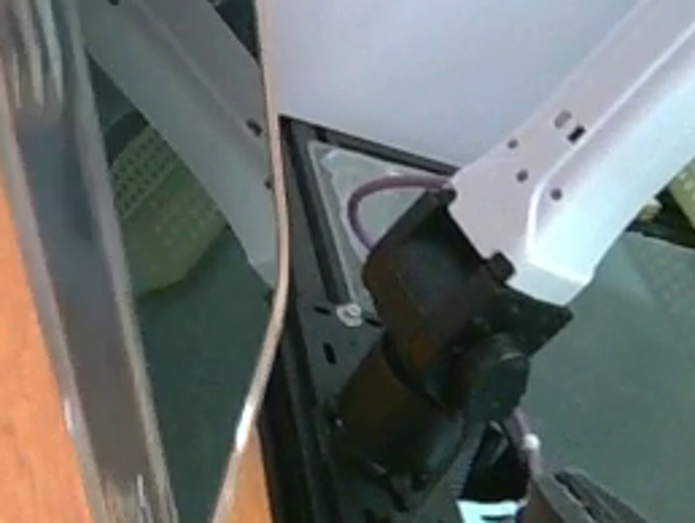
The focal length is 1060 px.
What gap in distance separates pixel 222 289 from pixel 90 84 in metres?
0.054

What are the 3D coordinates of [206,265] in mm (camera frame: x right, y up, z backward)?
(-19, 0, -139)

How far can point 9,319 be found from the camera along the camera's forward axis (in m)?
0.529

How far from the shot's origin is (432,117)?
846 mm

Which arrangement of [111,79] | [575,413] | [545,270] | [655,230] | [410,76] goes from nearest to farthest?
[111,79] → [545,270] → [575,413] → [410,76] → [655,230]

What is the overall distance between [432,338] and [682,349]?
40.4cm

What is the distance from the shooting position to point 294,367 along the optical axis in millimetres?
599

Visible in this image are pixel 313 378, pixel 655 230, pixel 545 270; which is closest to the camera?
pixel 545 270

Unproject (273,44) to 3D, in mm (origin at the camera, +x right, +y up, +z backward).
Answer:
(-55, 160, -768)

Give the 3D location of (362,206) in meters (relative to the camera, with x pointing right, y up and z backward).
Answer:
(0.009, 0.040, -0.764)

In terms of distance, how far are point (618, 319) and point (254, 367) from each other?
2.285 ft

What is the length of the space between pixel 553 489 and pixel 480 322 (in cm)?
39.0

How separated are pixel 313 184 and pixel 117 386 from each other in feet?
2.115

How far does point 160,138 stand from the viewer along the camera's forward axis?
4.72 inches

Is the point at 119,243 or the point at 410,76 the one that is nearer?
the point at 119,243

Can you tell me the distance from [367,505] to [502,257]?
0.152 m

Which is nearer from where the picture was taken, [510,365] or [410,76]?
[510,365]

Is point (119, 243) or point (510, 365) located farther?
point (510, 365)

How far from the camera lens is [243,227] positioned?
0.522ft

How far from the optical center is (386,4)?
0.767m

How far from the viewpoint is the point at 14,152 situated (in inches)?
3.75

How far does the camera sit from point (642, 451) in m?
0.710

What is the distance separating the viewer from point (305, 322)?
2.051ft
